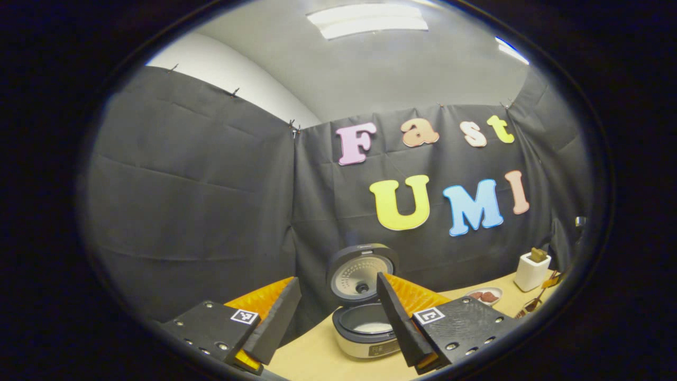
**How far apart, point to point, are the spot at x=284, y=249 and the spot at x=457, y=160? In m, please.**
~1.292m

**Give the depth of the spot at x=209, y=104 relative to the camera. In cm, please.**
~69.3cm

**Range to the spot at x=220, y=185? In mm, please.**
~742mm

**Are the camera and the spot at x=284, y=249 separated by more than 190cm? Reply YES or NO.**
NO

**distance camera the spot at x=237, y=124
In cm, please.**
~90.3cm

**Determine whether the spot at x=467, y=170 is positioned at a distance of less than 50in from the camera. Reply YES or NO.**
YES

